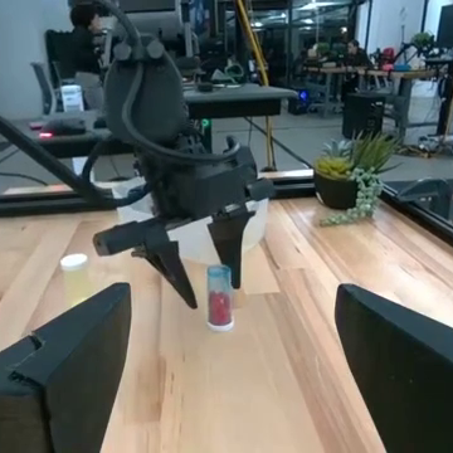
Query: Would a gripper nudging the round white cap located at 72,262 straight to the image's vertical midline push it right or left?
Result: Right
Query: When the round white cap located at 72,262 and the bottle located at 220,290 are slid together sideways, which edge of the round white cap located at 72,262 makes contact, left or right?
Result: Right
